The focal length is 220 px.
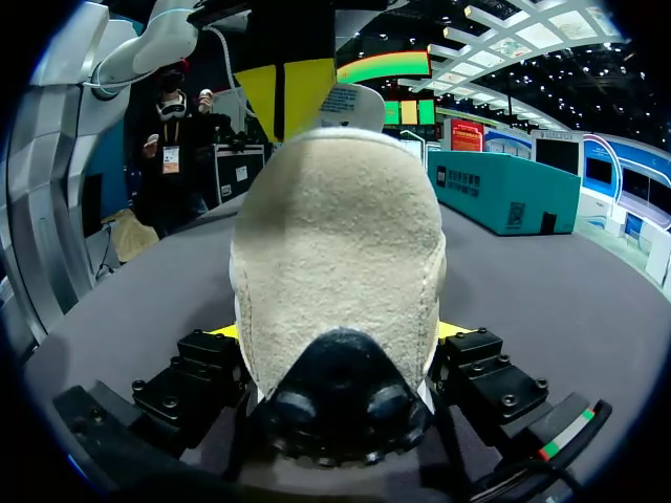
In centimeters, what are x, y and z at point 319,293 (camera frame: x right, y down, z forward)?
(-0.6, 1.5, 6.2)

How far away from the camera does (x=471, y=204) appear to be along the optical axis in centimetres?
39.8

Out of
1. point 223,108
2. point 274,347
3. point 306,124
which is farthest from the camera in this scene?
point 223,108

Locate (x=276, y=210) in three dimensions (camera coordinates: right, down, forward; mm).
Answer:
(-19, -9, 66)

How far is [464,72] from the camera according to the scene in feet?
14.915

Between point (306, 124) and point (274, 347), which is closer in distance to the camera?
point (274, 347)

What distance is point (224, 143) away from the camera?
1.852m

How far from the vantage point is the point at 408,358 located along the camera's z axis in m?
0.060

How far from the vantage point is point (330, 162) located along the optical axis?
63 millimetres

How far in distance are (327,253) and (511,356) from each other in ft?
0.488

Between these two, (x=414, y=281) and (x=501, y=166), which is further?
(x=501, y=166)

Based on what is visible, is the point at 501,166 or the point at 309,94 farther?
the point at 501,166

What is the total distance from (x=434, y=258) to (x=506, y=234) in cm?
36.0

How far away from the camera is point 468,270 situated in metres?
0.219

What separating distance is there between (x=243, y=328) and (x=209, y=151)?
2.144 m

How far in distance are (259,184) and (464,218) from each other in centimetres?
44.7

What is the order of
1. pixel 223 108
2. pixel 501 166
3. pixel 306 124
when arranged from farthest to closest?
pixel 223 108, pixel 501 166, pixel 306 124

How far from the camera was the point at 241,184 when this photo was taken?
7.413 ft

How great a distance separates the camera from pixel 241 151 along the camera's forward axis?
214.4cm

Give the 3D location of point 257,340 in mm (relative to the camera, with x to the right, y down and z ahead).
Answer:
(-27, 32, 63)

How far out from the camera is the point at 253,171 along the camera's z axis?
2.439 metres

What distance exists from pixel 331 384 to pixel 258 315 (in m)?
0.031

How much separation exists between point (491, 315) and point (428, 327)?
0.436ft
